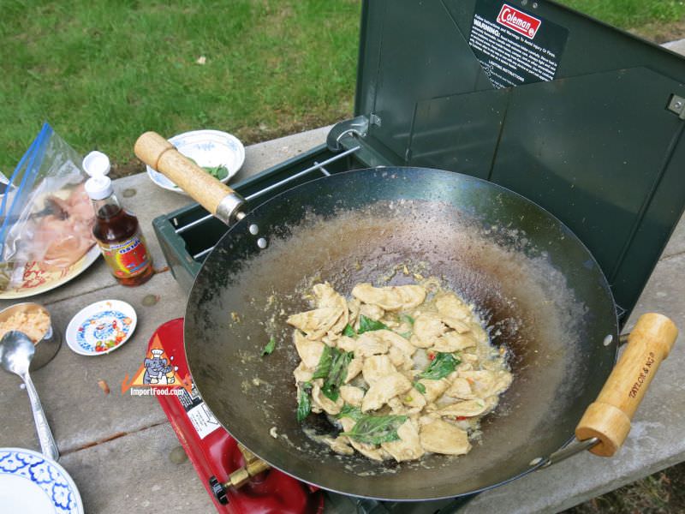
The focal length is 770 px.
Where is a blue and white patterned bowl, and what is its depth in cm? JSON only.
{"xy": [205, 154], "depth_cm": 106.8}
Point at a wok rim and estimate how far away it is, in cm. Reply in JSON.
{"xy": [443, 173], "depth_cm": 76.4}
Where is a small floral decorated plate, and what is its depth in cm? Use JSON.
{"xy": [101, 327], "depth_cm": 85.6}
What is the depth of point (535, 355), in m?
0.693
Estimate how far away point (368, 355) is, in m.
0.703
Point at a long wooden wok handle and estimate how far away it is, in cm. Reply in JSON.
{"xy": [627, 384], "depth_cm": 57.4}
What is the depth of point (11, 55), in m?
1.426
